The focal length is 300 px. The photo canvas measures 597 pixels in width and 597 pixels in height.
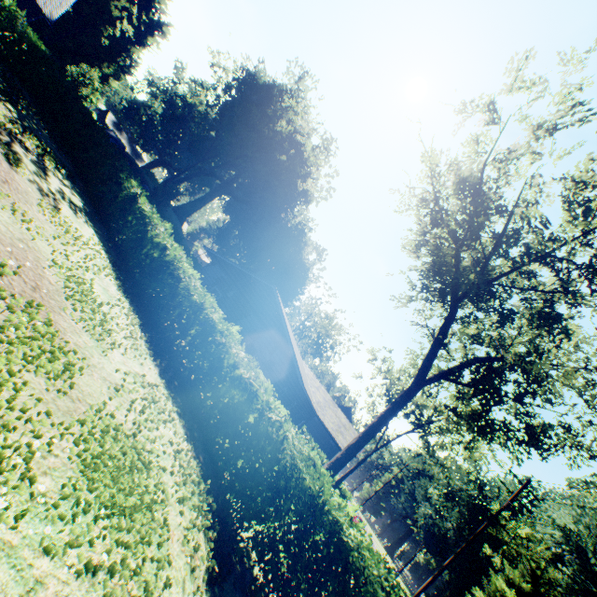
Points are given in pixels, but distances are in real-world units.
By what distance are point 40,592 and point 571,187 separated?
19403 millimetres

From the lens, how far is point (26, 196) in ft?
26.3

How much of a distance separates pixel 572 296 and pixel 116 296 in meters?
18.1

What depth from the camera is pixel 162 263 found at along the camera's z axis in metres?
13.3

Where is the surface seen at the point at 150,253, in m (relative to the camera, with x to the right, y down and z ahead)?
(-6.41, -1.96, 12.94)

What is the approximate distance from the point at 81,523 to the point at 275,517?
559 centimetres

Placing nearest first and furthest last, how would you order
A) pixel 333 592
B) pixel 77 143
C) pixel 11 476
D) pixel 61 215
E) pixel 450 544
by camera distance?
pixel 11 476 → pixel 333 592 → pixel 61 215 → pixel 77 143 → pixel 450 544

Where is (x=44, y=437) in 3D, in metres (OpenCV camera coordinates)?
(-3.21, 1.76, 3.77)

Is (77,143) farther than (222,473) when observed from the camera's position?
Yes

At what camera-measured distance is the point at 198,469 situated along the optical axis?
287 inches

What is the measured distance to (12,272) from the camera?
5129 millimetres

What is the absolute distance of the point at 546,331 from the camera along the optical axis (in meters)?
12.1

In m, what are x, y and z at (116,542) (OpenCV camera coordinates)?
(-2.35, 3.14, 3.84)

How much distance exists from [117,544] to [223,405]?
5.75 meters

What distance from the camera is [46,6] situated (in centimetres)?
2292

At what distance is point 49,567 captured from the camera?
297cm

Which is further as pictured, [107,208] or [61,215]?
[107,208]

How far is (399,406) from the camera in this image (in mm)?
15453

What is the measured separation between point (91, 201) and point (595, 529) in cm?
5042

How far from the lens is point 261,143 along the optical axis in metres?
35.3

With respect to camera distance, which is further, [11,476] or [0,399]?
[0,399]

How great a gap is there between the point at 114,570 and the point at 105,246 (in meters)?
11.6

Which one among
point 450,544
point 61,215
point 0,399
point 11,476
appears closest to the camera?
point 11,476
